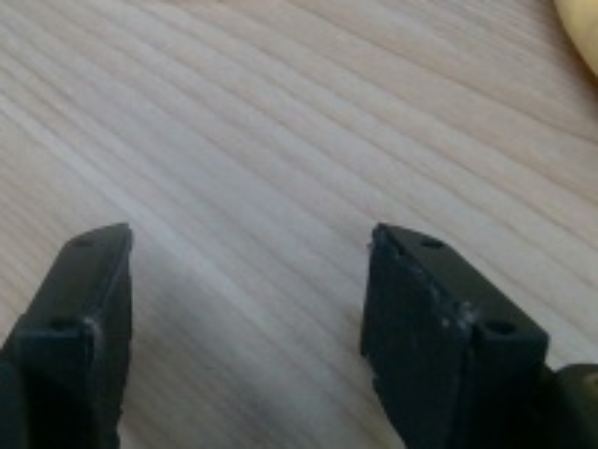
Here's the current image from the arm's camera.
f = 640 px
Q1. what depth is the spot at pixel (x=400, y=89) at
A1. Depth: 14.4cm.

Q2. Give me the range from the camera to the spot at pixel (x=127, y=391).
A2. Its depth is about 10.5cm.

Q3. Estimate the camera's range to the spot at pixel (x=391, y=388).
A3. About 10.1cm.

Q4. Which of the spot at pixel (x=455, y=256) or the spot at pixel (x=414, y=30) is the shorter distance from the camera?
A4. The spot at pixel (x=455, y=256) is closer.

